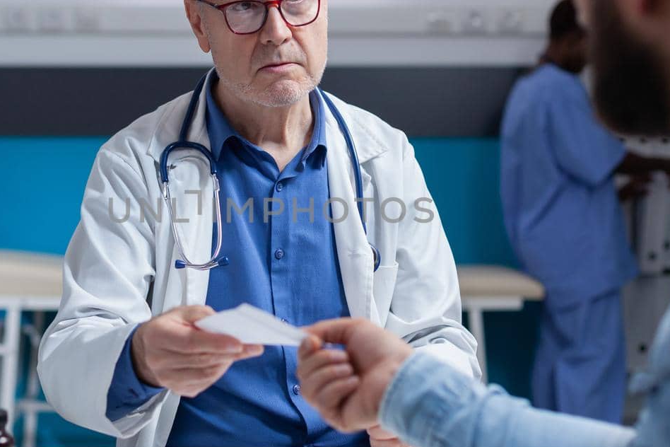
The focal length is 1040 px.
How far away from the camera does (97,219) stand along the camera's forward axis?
1687mm

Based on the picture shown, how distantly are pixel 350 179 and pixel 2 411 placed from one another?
86 cm

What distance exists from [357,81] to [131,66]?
3.04ft

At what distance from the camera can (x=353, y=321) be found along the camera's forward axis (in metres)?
1.20

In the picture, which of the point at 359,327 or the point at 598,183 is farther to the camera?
the point at 598,183

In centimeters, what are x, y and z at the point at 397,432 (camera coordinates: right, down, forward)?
(6, 22, 109)

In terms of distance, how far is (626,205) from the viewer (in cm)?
399

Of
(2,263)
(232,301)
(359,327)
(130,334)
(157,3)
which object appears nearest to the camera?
(359,327)

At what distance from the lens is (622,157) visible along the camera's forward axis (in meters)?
3.67

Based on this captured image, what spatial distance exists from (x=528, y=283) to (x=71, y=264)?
2.34 m

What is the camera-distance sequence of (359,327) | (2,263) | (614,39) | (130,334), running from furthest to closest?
(2,263) → (130,334) → (359,327) → (614,39)

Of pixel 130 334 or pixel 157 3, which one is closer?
pixel 130 334

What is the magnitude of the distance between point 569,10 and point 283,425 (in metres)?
2.51

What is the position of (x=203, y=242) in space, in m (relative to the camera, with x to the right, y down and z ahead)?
(-0.22, 0.03, 1.71)

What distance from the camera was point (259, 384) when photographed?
1643 millimetres

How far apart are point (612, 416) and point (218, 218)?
2432 millimetres

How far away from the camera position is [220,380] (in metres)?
1.64

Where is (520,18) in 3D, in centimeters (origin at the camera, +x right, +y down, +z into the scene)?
(75, -83, 429)

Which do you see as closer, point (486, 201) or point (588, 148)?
point (588, 148)

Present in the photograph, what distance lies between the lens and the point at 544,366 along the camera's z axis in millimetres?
3802

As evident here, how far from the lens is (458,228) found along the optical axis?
14.2ft

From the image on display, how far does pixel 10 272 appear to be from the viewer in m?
3.46

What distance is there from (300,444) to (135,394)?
325 mm
